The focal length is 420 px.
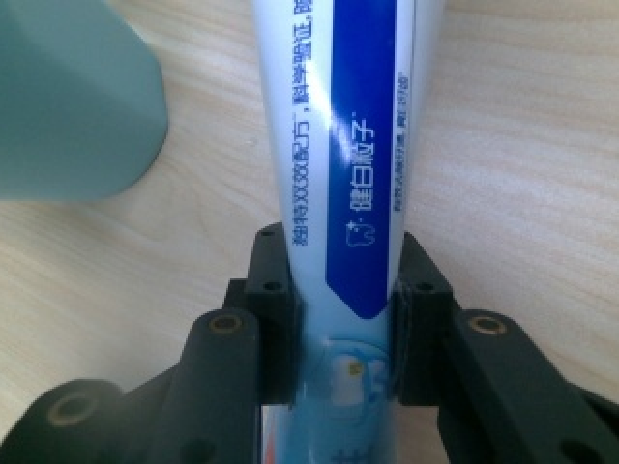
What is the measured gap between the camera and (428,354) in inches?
3.07

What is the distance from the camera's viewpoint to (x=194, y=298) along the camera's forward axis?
15.6 cm

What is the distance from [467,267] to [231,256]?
81 mm

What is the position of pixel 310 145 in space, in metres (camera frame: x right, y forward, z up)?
(0.000, 0.071, 0.015)

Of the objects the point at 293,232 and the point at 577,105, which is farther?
the point at 577,105

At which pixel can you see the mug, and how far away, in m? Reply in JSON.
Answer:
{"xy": [8, 99], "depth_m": 0.093}

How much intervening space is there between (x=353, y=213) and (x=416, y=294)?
0.73 inches

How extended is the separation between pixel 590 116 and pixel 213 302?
0.452 ft

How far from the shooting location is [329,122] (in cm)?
7.0

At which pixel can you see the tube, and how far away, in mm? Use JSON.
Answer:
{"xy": [358, 126], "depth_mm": 70}

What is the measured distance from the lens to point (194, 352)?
6.3cm

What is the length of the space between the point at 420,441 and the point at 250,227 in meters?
0.09

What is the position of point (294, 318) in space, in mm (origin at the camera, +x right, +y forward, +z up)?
(-3, 80, -16)

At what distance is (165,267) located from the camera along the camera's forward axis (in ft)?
0.52

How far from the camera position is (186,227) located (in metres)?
0.16

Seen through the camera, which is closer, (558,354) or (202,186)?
(558,354)

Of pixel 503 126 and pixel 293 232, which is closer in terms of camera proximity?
pixel 293 232

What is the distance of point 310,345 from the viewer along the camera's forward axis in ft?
0.26

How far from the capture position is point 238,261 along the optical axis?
0.15 m
